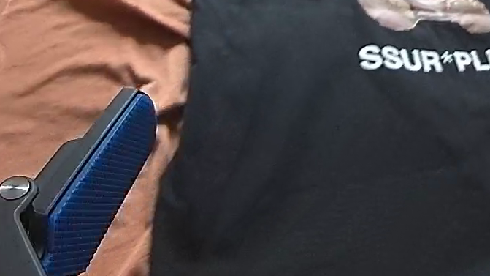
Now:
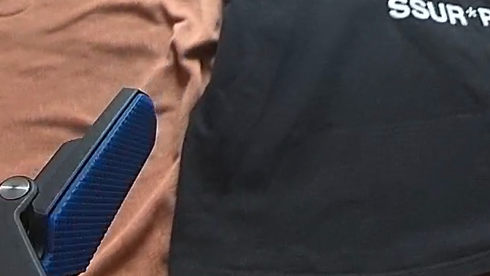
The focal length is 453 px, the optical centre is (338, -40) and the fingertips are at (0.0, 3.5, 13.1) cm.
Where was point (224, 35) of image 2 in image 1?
[191, 97]
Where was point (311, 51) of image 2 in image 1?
[280, 111]
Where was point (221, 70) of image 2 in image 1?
[189, 136]
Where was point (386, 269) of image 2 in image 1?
out of view
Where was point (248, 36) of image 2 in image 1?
[215, 97]
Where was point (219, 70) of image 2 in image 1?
[187, 136]
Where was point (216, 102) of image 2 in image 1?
[184, 169]
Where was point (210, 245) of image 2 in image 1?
out of view
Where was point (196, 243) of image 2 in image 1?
out of view
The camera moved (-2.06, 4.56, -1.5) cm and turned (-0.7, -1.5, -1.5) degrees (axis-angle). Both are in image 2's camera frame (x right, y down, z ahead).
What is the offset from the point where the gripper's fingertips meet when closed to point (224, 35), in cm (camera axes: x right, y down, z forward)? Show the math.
In image 1: (191, 97)
Lens distortion: too large to triangulate
Depth: about 37.8 cm
Right of the camera: about -9.8 cm
Down from the camera: about 6.4 cm
From the fingertips = (right, down, depth) - fingertips = (-9.8, 6.4, 37.8) - (0.0, 3.5, 13.1) = (-9.8, 2.9, 24.7) cm
Between the fingers? no
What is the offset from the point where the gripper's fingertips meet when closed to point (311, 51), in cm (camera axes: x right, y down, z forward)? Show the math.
In image 1: (280, 111)
Lens distortion: too large to triangulate
Depth: about 39.6 cm
Right of the camera: about -2.4 cm
Down from the camera: about 8.1 cm
From the fingertips = (right, down, depth) - fingertips = (-2.4, 8.1, 39.6) - (0.0, 3.5, 13.1) = (-2.4, 4.6, 26.5) cm
Between the fingers? no
